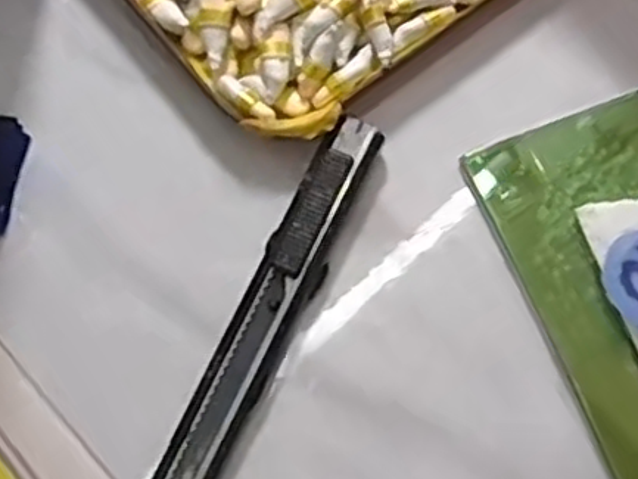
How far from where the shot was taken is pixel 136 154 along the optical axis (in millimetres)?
256

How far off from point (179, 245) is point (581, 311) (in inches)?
4.38

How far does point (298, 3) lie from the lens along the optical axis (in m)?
0.242

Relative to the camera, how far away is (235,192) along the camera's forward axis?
0.251 meters

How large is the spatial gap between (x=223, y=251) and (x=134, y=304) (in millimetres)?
27

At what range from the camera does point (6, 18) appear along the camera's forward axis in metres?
0.266

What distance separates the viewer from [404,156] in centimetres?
24.7

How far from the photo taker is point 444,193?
0.805 feet

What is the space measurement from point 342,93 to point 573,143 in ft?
0.220

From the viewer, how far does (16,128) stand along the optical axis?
256 mm

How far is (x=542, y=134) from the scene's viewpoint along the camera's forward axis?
24.7 cm

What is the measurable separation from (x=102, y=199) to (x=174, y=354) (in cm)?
4.8

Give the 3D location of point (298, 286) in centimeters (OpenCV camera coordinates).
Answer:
(-0.5, 1.2, 23.7)

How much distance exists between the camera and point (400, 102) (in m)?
0.249

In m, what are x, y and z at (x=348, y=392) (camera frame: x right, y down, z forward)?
(0.009, 0.040, 0.236)

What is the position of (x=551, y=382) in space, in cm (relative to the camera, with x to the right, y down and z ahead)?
(6.3, 3.8, 23.2)
